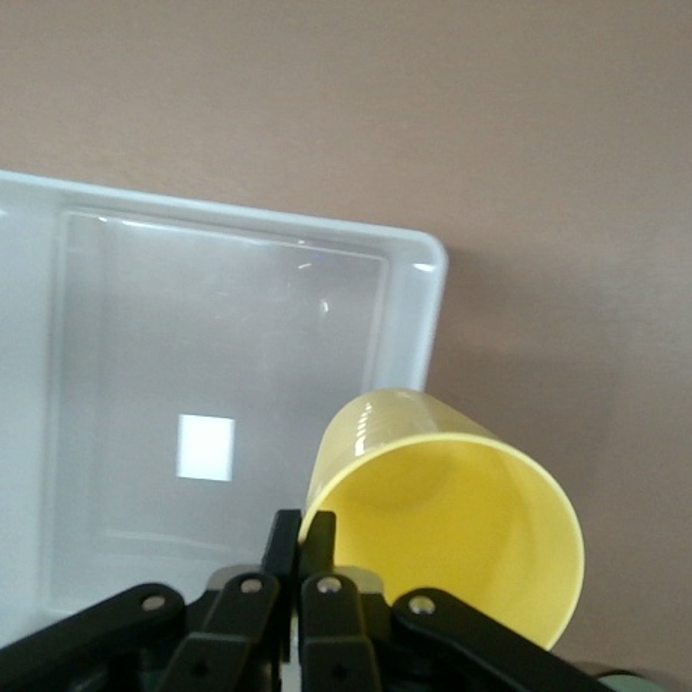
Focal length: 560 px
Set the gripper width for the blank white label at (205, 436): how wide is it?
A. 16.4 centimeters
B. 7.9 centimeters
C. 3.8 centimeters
C. 3.8 centimeters
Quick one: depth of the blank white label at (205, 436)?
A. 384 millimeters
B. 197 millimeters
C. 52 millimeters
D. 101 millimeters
A. 384 millimeters
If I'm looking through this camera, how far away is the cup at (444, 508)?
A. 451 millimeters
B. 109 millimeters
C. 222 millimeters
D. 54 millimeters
C. 222 millimeters
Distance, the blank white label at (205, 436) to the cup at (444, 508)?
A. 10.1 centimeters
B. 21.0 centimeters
B. 21.0 centimeters
